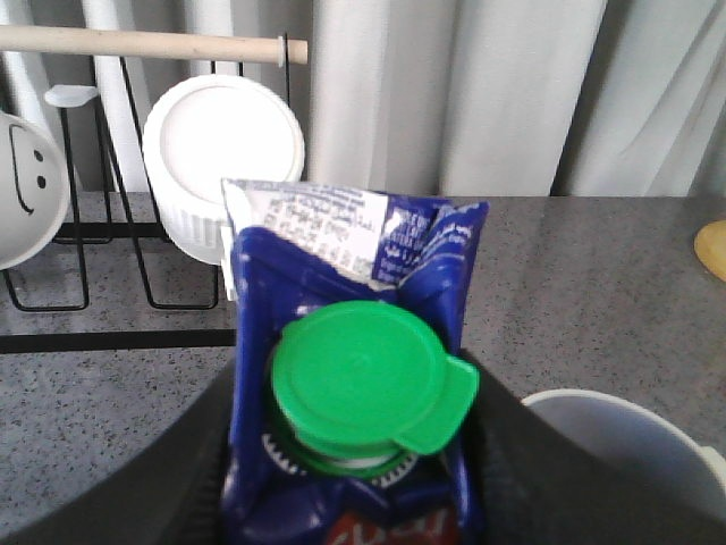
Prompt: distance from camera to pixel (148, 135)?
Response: 24.5cm from the camera.

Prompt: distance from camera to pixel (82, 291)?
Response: 38.6cm from the camera.

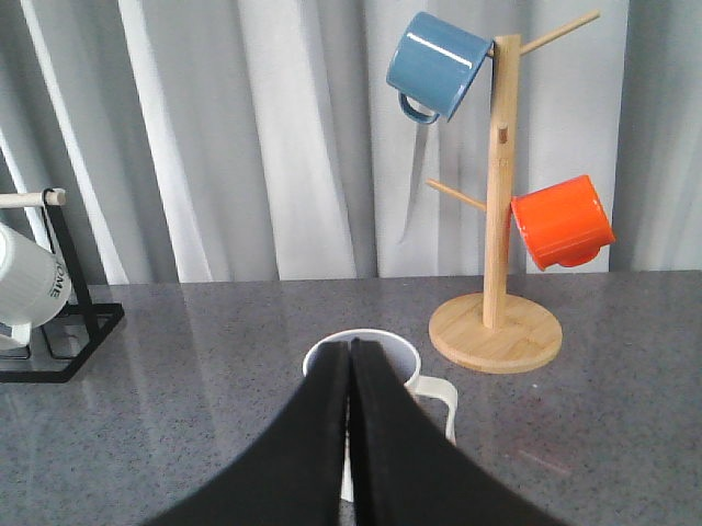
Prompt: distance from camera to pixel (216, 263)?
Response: 71.6cm from the camera.

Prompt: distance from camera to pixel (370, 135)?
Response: 65.7cm from the camera.

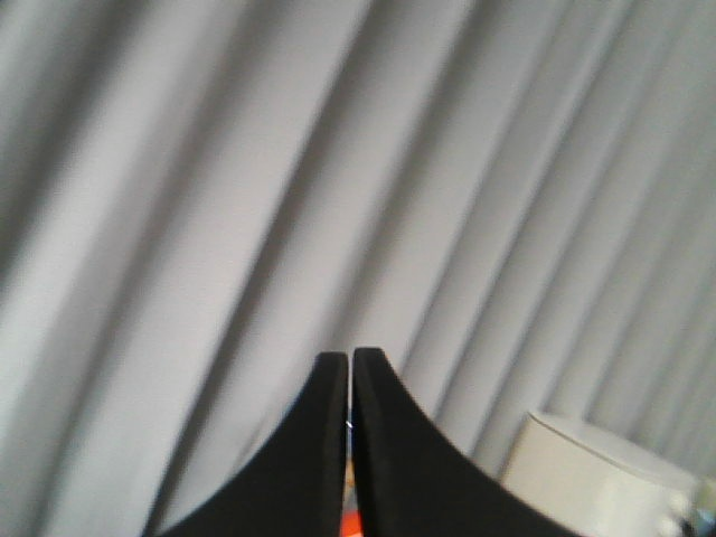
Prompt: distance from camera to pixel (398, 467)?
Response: 7.0cm from the camera.

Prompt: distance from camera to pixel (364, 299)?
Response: 73.0cm from the camera.

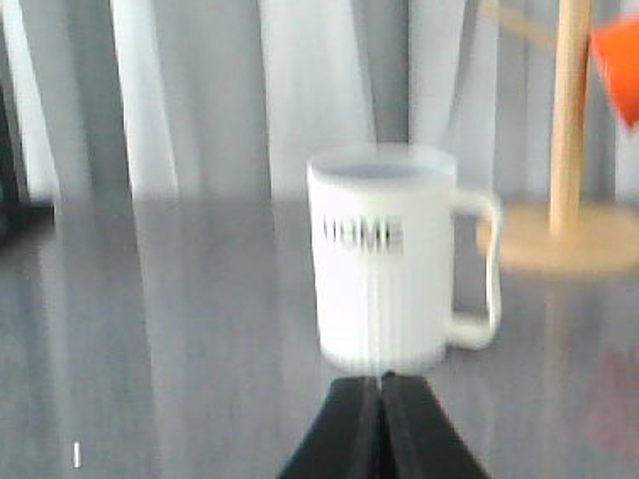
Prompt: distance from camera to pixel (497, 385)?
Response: 42.4cm from the camera.

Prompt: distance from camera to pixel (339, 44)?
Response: 73.3cm from the camera.

